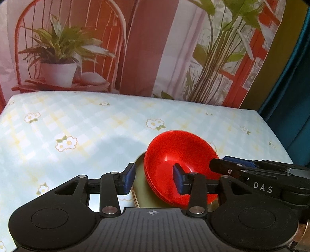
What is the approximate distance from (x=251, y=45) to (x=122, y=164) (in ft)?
1.830

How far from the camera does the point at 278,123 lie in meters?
0.565

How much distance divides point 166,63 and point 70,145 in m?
0.359

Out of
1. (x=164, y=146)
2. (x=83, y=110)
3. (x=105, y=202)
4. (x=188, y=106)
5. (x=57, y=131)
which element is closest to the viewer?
(x=105, y=202)

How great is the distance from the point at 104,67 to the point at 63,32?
0.184 metres

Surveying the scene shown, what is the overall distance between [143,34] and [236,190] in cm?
42.0

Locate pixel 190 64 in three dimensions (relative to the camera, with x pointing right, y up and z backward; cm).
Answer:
(11.5, 20.1, -44.3)

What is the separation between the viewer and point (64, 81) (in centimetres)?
41.0

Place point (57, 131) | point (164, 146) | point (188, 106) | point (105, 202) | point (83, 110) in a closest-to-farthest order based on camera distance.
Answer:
point (105, 202)
point (164, 146)
point (57, 131)
point (83, 110)
point (188, 106)

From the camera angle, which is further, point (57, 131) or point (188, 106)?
point (188, 106)

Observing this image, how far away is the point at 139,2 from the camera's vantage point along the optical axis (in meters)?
0.287

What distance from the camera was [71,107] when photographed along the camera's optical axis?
324mm

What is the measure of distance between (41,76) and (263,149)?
78.4cm

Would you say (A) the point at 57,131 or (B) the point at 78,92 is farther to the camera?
(B) the point at 78,92

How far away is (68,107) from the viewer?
0.321 m

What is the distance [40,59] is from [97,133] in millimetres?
346

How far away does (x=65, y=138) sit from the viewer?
10.05 inches

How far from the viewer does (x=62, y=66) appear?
37.6 cm

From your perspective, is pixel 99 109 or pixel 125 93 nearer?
pixel 99 109

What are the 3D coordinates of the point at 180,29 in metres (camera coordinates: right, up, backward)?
(0.072, 0.277, -0.357)

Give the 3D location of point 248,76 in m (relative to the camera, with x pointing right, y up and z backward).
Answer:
(0.371, 0.198, -0.478)

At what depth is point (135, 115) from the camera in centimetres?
35.7

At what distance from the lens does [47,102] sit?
31.9 cm
